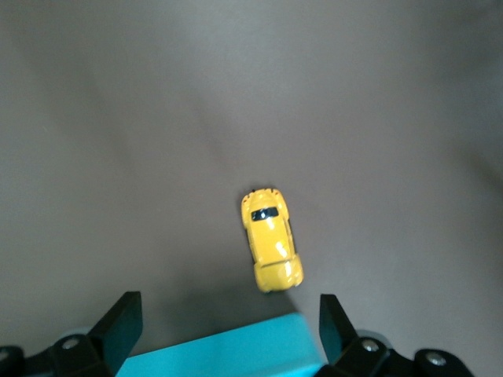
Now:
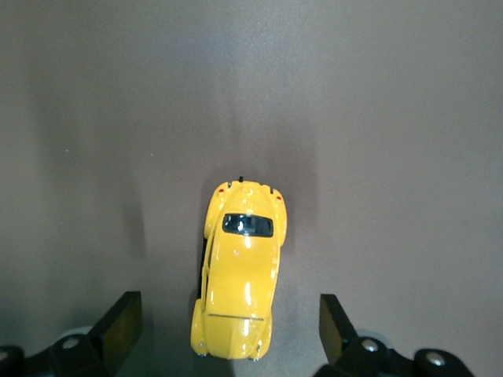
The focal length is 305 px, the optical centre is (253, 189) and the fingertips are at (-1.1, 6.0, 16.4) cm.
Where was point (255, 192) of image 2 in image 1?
[263, 195]
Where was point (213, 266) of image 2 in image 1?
[255, 241]
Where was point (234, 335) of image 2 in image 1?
[280, 275]
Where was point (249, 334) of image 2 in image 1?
[289, 271]
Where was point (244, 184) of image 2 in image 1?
[255, 192]
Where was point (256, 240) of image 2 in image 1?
[272, 220]
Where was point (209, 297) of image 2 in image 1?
[259, 259]
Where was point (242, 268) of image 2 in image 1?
[270, 236]
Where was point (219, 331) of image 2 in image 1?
[271, 275]
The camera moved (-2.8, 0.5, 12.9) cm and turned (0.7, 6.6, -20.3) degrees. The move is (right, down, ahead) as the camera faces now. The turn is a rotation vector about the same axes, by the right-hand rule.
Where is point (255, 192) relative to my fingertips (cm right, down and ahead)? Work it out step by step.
Match in image 1: (263, 195)
Lens distortion: small
Without the rotation = (263, 195) rotated by (-0.7, -6.6, 20.3) degrees = (225, 196)
Parallax in x = 225 - 255 = -30 px
Pixels from centre = 225 - 253 = -28 px
Depth = (focal length * move right - pixels from centre * move ahead) / parallax = (305 * (-2.8) - (-28) * 12.9) / (-30) = (-854 - (-361.2)) / (-30) = -492.8 / (-30) = 16.4 cm
Right of the camera = (x - centre x) * depth / focal length = (255 - 253) * 16.4 / 305 = 0.1 cm
Down from the camera = (y - centre y) * depth / focal length = (192 - 189) * 16.4 / 305 = 0.2 cm
From the fingertips = (right, down, depth) - fingertips = (0.1, 0.2, 16.4) - (-1.1, 6.0, 16.4) = (1.2, -5.8, 0.0) cm
Would closing now pinch that exact spot? no
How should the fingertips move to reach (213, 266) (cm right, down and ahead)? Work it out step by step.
Match in image 1: (255, 241)
Lens distortion: small
Without the rotation = (255, 241) rotated by (-0.7, -6.6, 20.3) degrees = (201, 236)
Parallax in y = 236 - 266 = -30 px
Pixels from centre = 236 - 189 = 47 px
Depth = (focal length * move down - pixels from centre * move ahead) / parallax = (305 * 0.5 - 47 * 12.9) / (-30) = (152.5 - 606.3) / (-30) = -453.8 / (-30) = 15.1 cm
Right of the camera = (x - centre x) * depth / focal length = (213 - 253) * 15.1 / 305 = -2.0 cm
Down from the camera = (y - centre y) * depth / focal length = (266 - 189) * 15.1 / 305 = 3.8 cm
From the fingertips = (right, down, depth) - fingertips = (-2.0, 3.8, 15.1) - (-1.1, 6.0, 16.4) = (-0.9, -2.2, -1.3) cm
Would closing now pinch that exact spot? no
